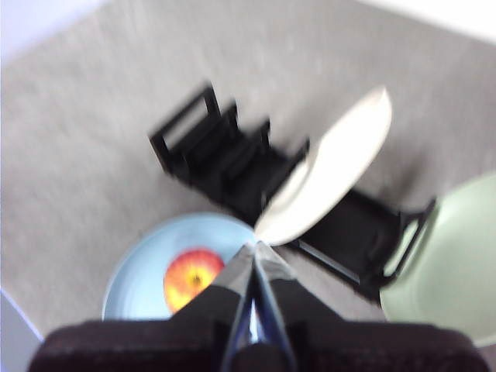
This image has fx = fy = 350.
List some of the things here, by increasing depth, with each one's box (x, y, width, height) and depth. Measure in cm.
light green bowl: [381, 174, 115, 172], 34.1 cm
red apple: [164, 246, 60, 67], 35.7 cm
blue plate: [102, 213, 154, 107], 40.2 cm
black dish rack: [150, 86, 285, 216], 47.0 cm

